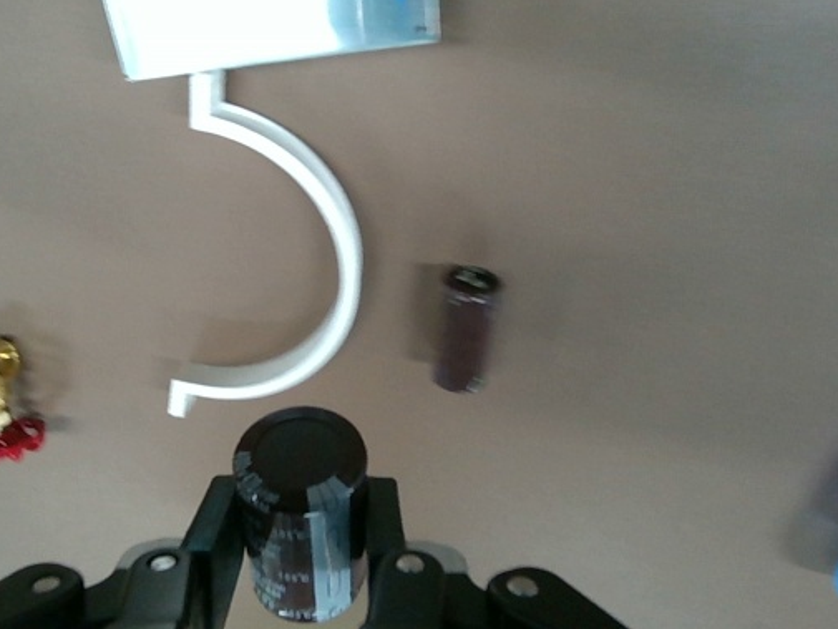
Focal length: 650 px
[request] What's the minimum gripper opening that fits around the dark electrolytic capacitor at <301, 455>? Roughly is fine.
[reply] 26 mm
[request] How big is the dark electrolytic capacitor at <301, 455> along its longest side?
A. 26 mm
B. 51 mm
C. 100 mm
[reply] B.
